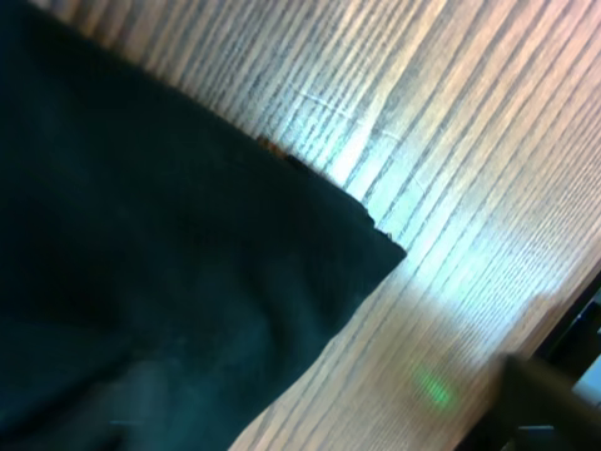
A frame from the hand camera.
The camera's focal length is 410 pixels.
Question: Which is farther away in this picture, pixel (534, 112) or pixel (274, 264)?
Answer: pixel (534, 112)

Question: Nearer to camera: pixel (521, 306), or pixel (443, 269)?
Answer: pixel (443, 269)

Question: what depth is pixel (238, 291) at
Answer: 12.5 centimetres

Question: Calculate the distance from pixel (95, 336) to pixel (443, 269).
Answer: 13.2 centimetres

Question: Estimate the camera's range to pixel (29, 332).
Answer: 10.4 centimetres

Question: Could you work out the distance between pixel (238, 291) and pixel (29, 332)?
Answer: 5.3 centimetres

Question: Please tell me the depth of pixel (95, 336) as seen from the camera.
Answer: 11.1 centimetres

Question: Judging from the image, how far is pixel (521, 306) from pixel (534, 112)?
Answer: 11.0 centimetres

